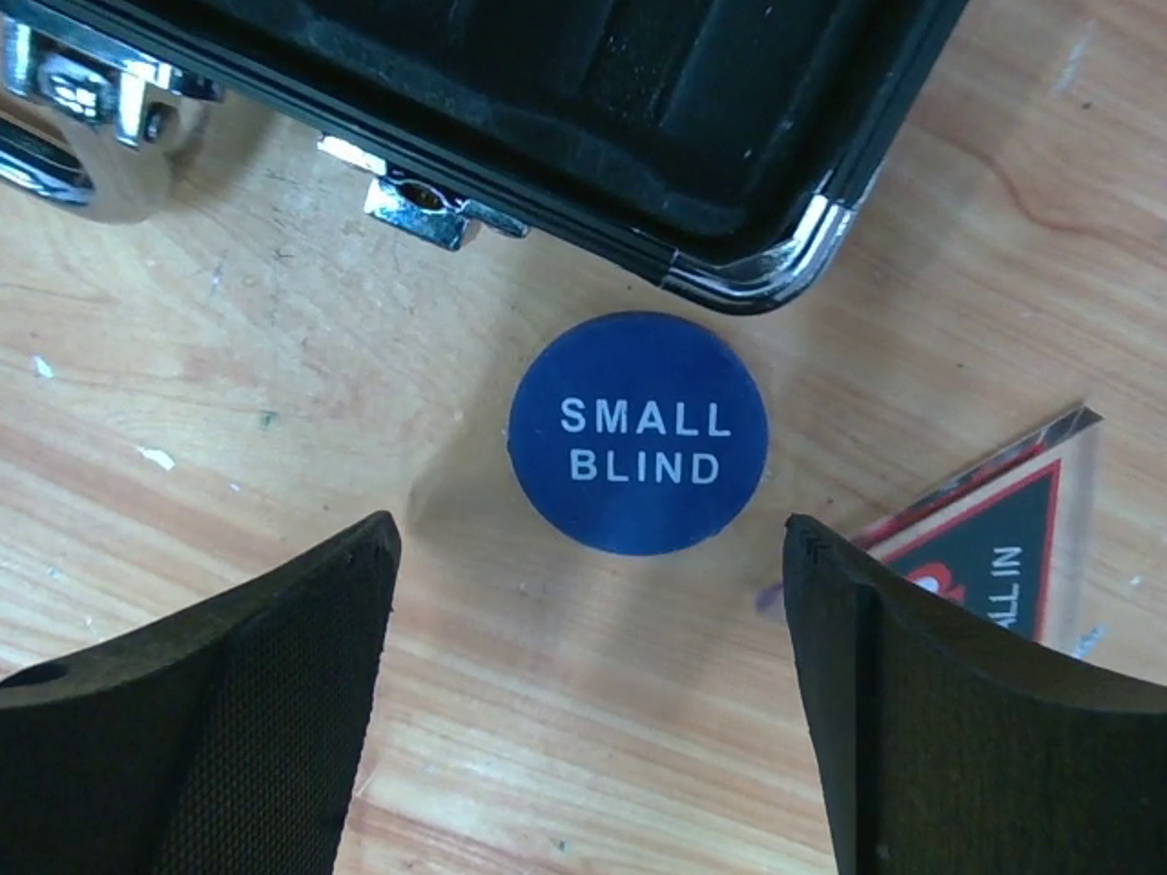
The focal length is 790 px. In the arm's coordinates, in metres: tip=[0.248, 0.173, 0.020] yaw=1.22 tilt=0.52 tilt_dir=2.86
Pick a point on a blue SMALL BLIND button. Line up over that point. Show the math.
Blue SMALL BLIND button: at (639, 432)
Spot straight below the gripper: (593, 528)
Error right in the picture ≈ 0.009 m
Error up in the picture ≈ 0.020 m
Picture right, in the arm's axes = (cos(yaw), sin(yaw)) = (cos(1.22), sin(1.22)) = (0.344, 0.939)
Picture up, in the arm's axes = (-sin(yaw), cos(yaw)) = (-0.939, 0.344)
Move = error right × picture right + error up × picture up = 0.009 × (0.344, 0.939) + 0.020 × (-0.939, 0.344) = (-0.016, 0.015) m
Target = tip + move = (0.248, 0.173) + (-0.016, 0.015) = (0.232, 0.188) m
Length of the move = √((-0.016)² + 0.015²) = 0.022 m
Lined up before the move (within 0.02 m)? 0.022 ≥ 0.02, so no
